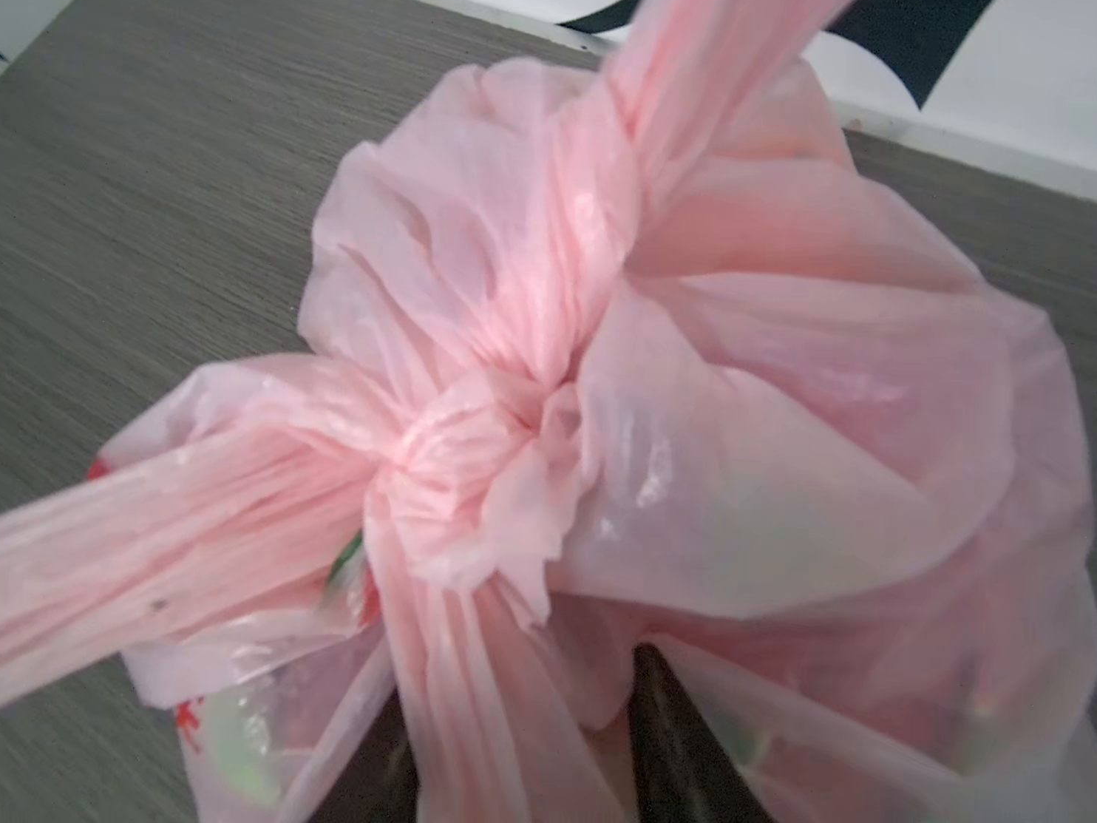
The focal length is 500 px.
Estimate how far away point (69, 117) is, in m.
0.286
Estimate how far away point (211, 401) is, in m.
0.076
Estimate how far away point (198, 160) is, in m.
0.264
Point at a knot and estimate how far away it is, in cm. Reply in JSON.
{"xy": [476, 488], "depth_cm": 7.4}
